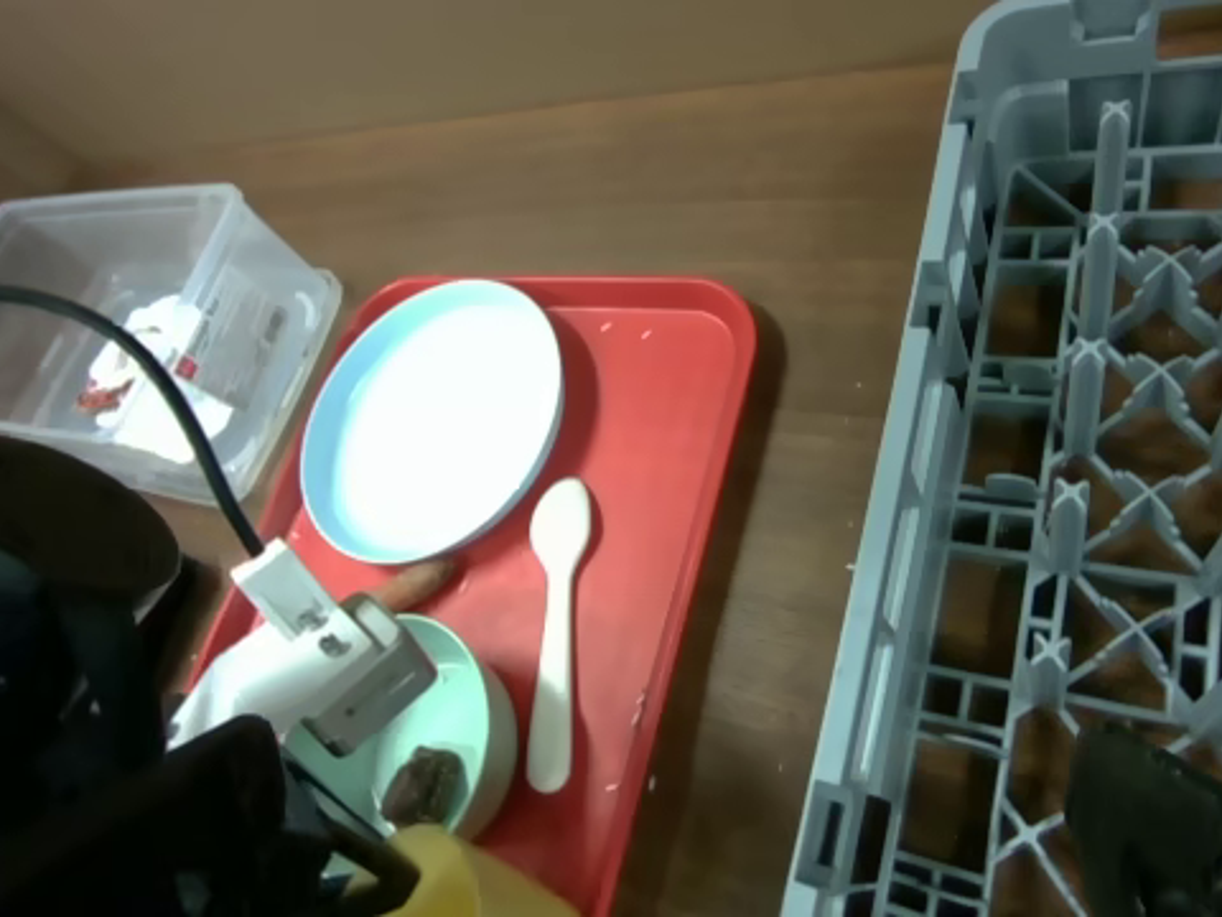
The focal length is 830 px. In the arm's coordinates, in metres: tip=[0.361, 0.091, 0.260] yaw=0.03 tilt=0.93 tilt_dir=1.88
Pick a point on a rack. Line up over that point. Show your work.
Rack: at (907, 467)
Going straight down, the gripper lands at: (917, 832)
Error right in the picture ≈ 0.018 m
Error up in the picture ≈ 0.114 m
Picture right, in the arm's axes = (cos(yaw), sin(yaw)) = (cos(0.03), sin(0.03)) = (1.000, 0.030)
Picture up, in the arm's axes = (-sin(yaw), cos(yaw)) = (-0.030, 1.000)
Move = error right × picture right + error up × picture up = 0.018 × (1.000, 0.030) + 0.114 × (-0.030, 1.000) = (0.015, 0.115) m
Target = tip + move = (0.361, 0.091) + (0.015, 0.115) = (0.376, 0.206) m
Length of the move = √(0.015² + 0.115²) = 0.116 m
Lined up to begin with (within 0.02 m)? 0.116 ≥ 0.02, so no
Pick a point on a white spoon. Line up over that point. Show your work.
White spoon: at (556, 635)
Going straight down, the gripper lands at: (917, 832)
Error right in the picture ≈ -0.165 m
Error up in the picture ≈ 0.091 m
Picture right, in the arm's axes = (cos(yaw), sin(yaw)) = (cos(0.03), sin(0.03)) = (1.000, 0.030)
Picture up, in the arm's axes = (-sin(yaw), cos(yaw)) = (-0.030, 1.000)
Move = error right × picture right + error up × picture up = -0.165 × (1.000, 0.030) + 0.091 × (-0.030, 1.000) = (-0.168, 0.086) m
Target = tip + move = (0.361, 0.091) + (-0.168, 0.086) = (0.193, 0.177) m
Length of the move = √((-0.168)² + 0.086²) = 0.189 m
Lined up to begin with (within 0.02 m)? 0.189 ≥ 0.02, so no
